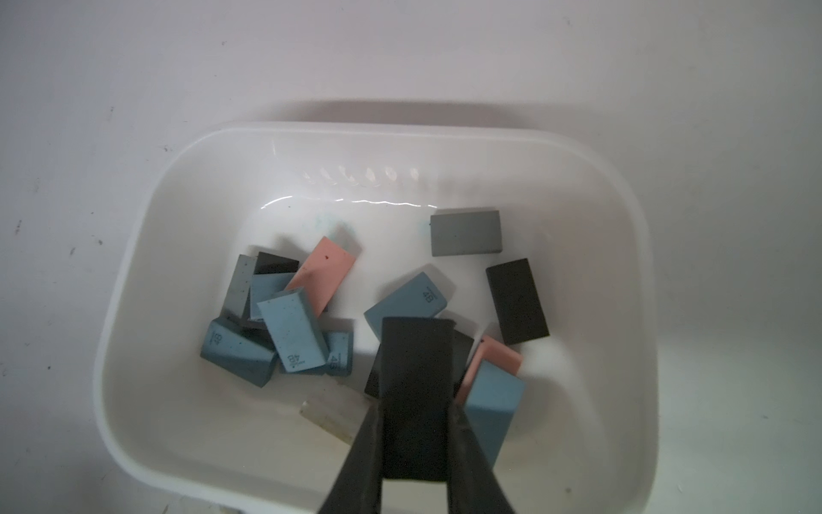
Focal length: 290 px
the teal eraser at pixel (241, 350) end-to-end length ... 4.8 centimeters
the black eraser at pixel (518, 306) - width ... 2.7 centimeters
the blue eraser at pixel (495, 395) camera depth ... 15.7 centimeters
